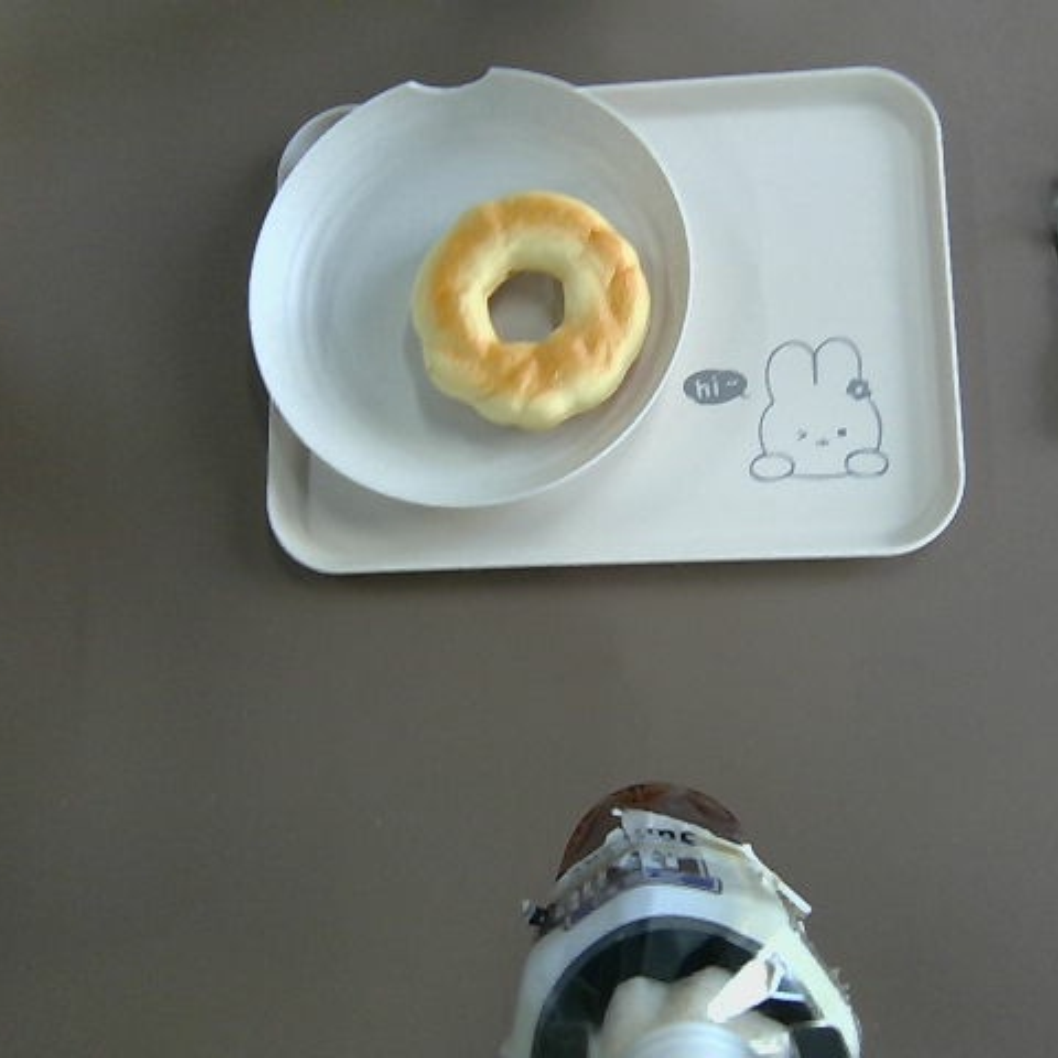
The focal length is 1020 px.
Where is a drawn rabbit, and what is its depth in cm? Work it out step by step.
Position in the image: (823, 428)
Edges: (815, 347), (819, 477)
Size in pixels = √((819 − 815)² + (477 − 347)²) = 130 px
Actual size ≈ 5.9 cm
Distance from the camera = focal length × actual size / size in pixels = 1020 × 5.9 / 130 = 46.3 cm
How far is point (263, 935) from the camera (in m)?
0.445
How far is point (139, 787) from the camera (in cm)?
46.0
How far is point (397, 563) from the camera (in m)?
0.458
